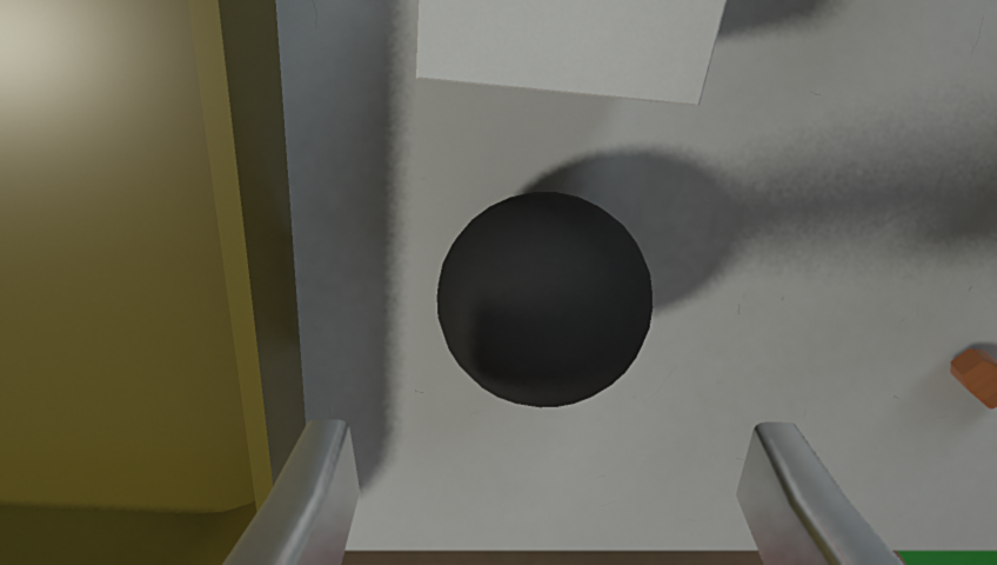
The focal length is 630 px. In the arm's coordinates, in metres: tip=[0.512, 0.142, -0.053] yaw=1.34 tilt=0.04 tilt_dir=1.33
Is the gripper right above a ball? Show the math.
Ball: pixel (544, 299)
Going straight down, the gripper lands at: (536, 368)
Offset right in the picture ≈ 0.002 m
Offset up in the picture ≈ 0.016 m
Picture right, in the arm's axes = (cos(yaw), sin(yaw)) = (cos(1.34), sin(1.34)) = (0.229, 0.973)
Picture up, in the arm's axes = (-sin(yaw), cos(yaw)) = (-0.973, 0.229)
Move = offset right * picture right + offset up * picture up = 0.002 * (0.229, 0.973) + 0.016 * (-0.973, 0.229) = (-0.015, 0.006) m
Target = tip + move = (0.512, 0.142) + (-0.015, 0.006) = (0.497, 0.148) m
Length of the move = sqrt((-0.015)^2 + 0.006^2) = 0.016 m
Lined up (within 0.02 m)? 0.016 < 0.02, so yes
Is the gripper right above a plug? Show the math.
Plug: pixel (977, 374)
Going straight down, the gripper lands at: (536, 368)
Offset right in the picture ≈ 0.152 m
Offset up in the picture ≈ -0.043 m
Picture right, in the arm's axes = (cos(yaw), sin(yaw)) = (cos(1.34), sin(1.34)) = (0.229, 0.973)
Picture up, in the arm's axes = (-sin(yaw), cos(yaw)) = (-0.973, 0.229)
Move = offset right * picture right + offset up * picture up = 0.152 * (0.229, 0.973) + (-0.043) * (-0.973, 0.229) = (0.077, 0.138) m
Target = tip + move = (0.512, 0.142) + (0.077, 0.138) = (0.589, 0.280) m
Length of the move = sqrt(0.077^2 + 0.138^2) = 0.158 m
Lined up (within 0.02 m)? 0.158 >= 0.02, so no
